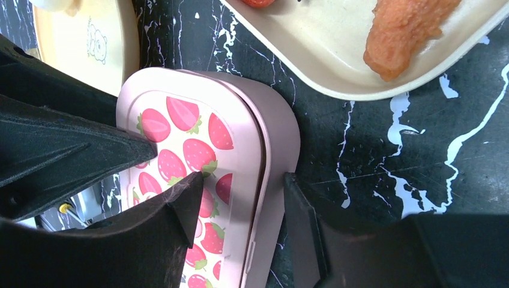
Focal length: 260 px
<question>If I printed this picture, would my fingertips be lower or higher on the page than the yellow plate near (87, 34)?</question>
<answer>lower</answer>
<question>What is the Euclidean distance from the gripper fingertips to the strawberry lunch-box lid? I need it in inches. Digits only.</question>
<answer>1.5</answer>
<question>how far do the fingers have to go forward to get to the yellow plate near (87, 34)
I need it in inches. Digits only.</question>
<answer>7.8</answer>
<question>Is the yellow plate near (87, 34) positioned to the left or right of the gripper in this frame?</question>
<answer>left</answer>
